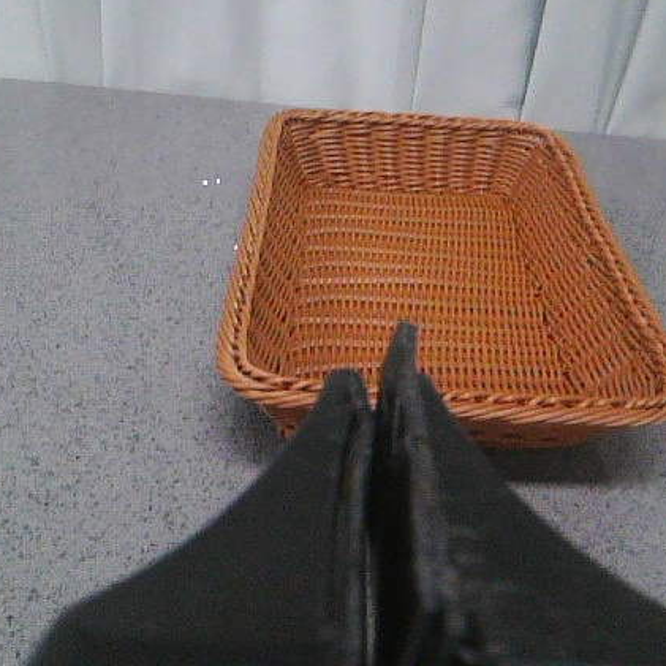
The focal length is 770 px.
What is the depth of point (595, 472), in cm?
43.0
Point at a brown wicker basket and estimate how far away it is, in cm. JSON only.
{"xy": [459, 227], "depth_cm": 61.0}
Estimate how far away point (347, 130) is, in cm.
63.2
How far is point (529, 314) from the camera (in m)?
0.524
